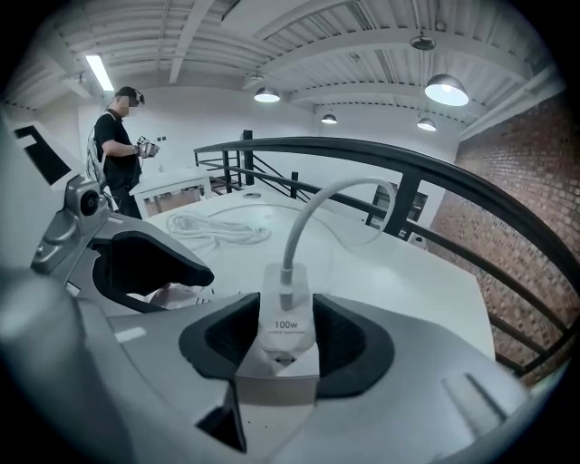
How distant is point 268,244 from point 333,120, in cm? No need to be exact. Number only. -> 533
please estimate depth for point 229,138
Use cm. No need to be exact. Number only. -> 330
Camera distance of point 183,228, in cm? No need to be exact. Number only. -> 23
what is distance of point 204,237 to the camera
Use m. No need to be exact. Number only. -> 0.23
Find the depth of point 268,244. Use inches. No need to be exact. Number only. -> 10
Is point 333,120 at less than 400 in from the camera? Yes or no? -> Yes.
